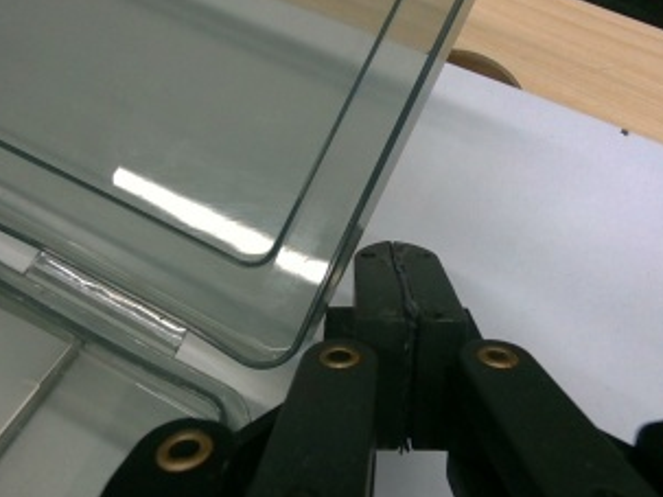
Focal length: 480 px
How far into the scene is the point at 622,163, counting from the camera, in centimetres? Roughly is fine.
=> ~14 centimetres.
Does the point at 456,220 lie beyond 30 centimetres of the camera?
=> No.
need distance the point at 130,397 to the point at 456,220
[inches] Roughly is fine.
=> ~4 inches.
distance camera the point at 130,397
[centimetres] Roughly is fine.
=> ~11 centimetres.
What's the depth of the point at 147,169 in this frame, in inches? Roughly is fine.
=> ~5 inches.
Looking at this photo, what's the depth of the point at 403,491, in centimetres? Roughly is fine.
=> ~10 centimetres.
